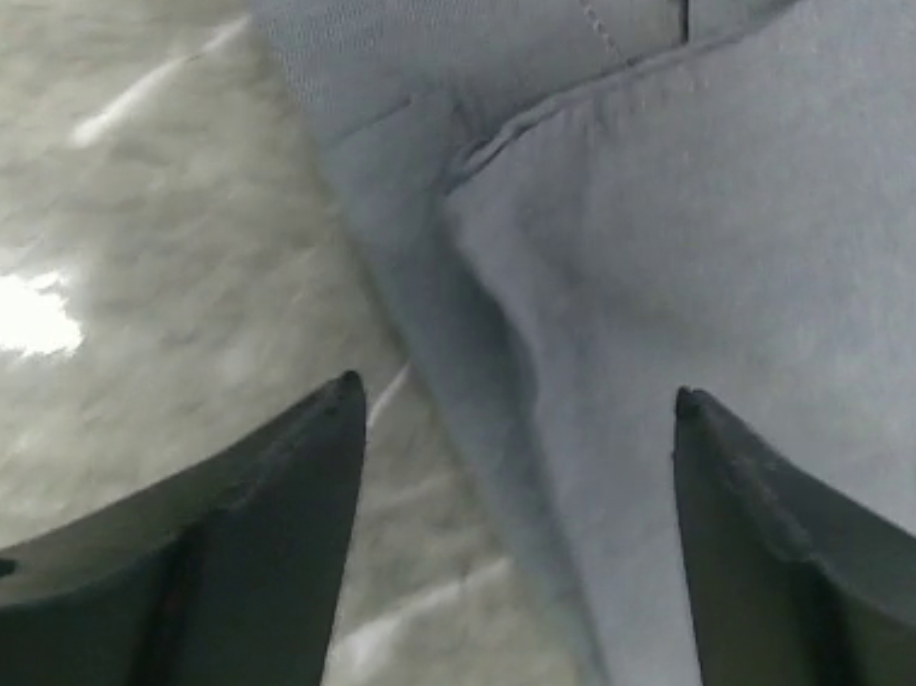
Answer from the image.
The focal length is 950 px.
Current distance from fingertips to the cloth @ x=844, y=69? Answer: 12.0 cm.
